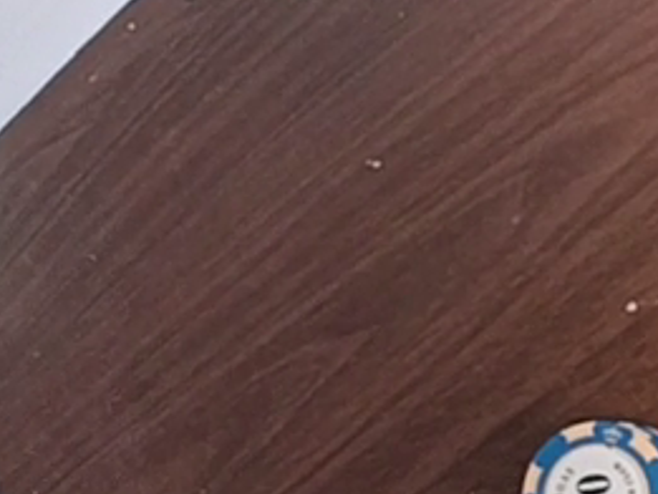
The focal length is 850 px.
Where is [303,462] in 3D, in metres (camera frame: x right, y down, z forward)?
(-0.010, 0.073, 0.285)

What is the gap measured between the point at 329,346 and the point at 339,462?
0.041 metres

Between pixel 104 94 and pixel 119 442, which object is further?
pixel 104 94

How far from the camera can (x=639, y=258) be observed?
0.244 metres

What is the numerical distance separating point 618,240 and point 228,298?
150mm

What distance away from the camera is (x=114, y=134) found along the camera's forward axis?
1.303 feet

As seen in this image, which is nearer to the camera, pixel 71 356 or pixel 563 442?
pixel 563 442

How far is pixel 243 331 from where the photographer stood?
31.6 cm

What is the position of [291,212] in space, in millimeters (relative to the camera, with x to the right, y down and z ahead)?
(-14, -13, 322)

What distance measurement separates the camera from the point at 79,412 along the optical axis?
13.85 inches

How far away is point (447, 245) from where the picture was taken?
11.09 inches

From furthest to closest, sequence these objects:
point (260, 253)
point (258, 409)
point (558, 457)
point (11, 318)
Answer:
point (11, 318), point (260, 253), point (258, 409), point (558, 457)

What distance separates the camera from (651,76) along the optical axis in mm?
261

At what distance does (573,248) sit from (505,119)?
55 mm

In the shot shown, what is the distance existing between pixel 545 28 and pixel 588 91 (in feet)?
0.108

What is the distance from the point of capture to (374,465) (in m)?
0.270

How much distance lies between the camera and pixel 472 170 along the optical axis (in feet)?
0.939

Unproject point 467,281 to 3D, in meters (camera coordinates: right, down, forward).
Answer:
(0.045, 0.011, 0.274)

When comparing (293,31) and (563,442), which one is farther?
(293,31)

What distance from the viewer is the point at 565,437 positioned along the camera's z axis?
0.213 metres

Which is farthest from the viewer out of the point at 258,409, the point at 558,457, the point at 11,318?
the point at 11,318

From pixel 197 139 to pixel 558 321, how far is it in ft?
0.599

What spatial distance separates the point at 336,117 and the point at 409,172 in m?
0.044
